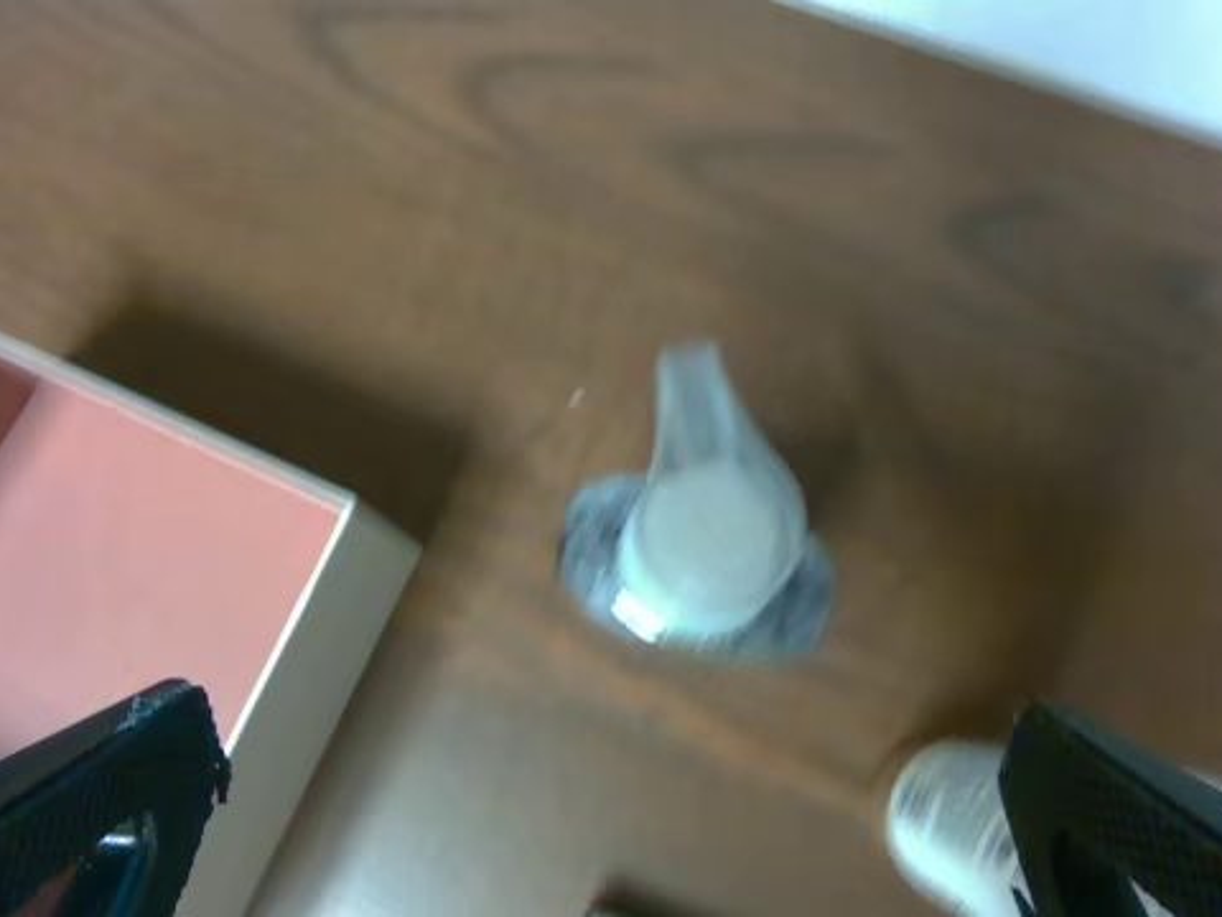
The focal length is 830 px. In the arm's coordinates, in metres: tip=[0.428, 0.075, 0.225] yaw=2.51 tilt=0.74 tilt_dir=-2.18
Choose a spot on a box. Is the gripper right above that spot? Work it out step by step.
Box: pixel (59, 551)
Spot straight below the gripper: (611, 732)
Error right in the image ≈ -0.230 m
Error up in the image ≈ 0.069 m
Image right, in the arm's axes = (cos(yaw), sin(yaw)) = (cos(2.51), sin(2.51)) = (-0.807, 0.590)
Image up, in the arm's axes = (-sin(yaw), cos(yaw)) = (-0.590, -0.807)
Move = error right * image right + error up * image up = -0.230 * (-0.807, 0.590) + 0.069 * (-0.590, -0.807) = (0.145, -0.191) m
Target = tip + move = (0.428, 0.075) + (0.145, -0.191) = (0.573, -0.116) m
Distance to move = sqrt(0.145^2 + (-0.191)^2) = 0.240 m
Lined up (within 0.02 m)? 0.240 >= 0.02, so no
